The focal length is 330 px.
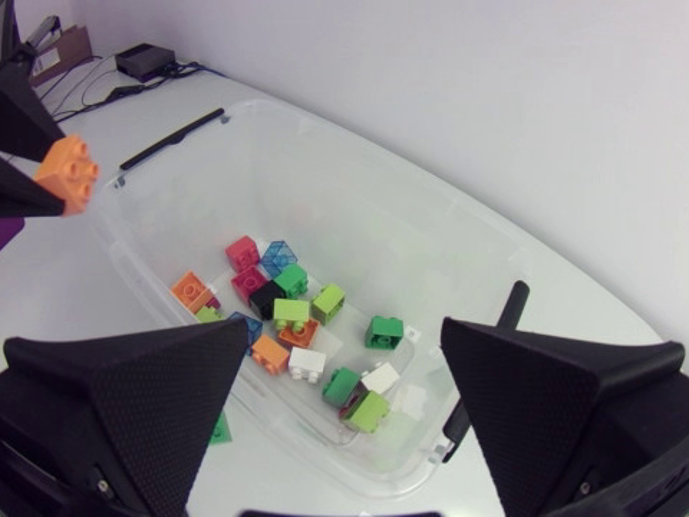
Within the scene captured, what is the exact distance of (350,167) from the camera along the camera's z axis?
256mm

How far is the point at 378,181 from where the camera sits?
248 mm

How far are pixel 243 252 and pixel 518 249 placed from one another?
0.896 feet

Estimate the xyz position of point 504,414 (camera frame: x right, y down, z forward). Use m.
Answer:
(0.041, 0.041, 0.071)

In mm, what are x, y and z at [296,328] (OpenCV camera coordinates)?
(-43, 63, 288)

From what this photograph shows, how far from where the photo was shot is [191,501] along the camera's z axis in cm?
21.7

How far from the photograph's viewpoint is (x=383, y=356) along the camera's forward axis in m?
0.33

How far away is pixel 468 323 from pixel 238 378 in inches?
3.91

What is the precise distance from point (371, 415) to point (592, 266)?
44.7 centimetres

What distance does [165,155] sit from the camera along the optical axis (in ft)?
0.74

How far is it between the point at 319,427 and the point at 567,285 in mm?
400

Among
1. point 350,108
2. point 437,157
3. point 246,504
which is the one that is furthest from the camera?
point 350,108

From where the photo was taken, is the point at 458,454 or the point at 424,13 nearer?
the point at 458,454

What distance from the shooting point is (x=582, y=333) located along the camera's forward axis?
1.184ft

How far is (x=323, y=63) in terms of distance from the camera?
0.51m

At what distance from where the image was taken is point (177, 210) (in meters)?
0.27

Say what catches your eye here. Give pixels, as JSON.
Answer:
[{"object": "clear container", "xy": [391, 237]}]

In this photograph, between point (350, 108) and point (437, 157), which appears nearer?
point (437, 157)
